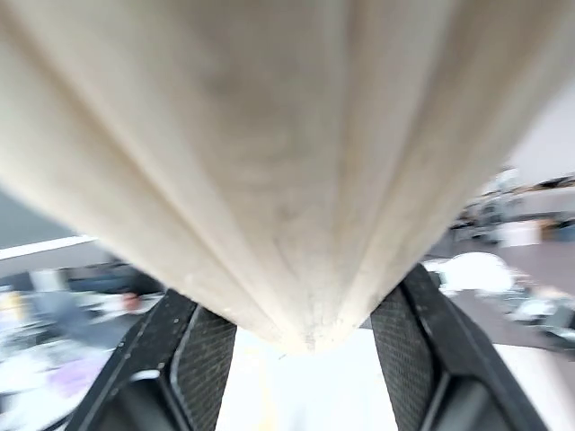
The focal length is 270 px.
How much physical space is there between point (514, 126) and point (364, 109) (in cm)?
2.6

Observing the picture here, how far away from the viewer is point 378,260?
2.42 inches

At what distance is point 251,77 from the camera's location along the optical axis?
0.116ft

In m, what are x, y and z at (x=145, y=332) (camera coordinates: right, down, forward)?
(-0.033, 0.021, 0.059)

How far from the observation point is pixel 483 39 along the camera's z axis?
3.5cm

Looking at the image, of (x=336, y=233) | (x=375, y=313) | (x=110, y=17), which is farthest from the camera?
(x=375, y=313)

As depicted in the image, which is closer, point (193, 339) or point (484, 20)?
point (484, 20)

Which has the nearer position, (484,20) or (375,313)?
(484,20)

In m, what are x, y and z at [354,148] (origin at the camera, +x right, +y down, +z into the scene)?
(0.009, -0.013, 0.041)

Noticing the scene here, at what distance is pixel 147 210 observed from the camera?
0.047m

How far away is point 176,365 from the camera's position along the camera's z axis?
0.180ft

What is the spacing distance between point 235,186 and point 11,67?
3.2cm

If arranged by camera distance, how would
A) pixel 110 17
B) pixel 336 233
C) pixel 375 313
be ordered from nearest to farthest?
1. pixel 110 17
2. pixel 336 233
3. pixel 375 313

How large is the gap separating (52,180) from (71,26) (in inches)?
0.88

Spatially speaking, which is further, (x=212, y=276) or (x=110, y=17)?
(x=212, y=276)

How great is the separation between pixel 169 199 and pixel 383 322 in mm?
63

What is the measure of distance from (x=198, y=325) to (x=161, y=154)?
39mm

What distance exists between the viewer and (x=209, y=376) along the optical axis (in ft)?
0.218

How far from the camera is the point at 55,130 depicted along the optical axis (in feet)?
0.126

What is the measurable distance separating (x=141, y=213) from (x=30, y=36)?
0.026 m

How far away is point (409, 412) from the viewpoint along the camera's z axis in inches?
2.52

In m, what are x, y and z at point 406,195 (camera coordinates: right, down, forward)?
(0.020, -0.007, 0.050)

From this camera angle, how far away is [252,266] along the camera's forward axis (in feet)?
0.192
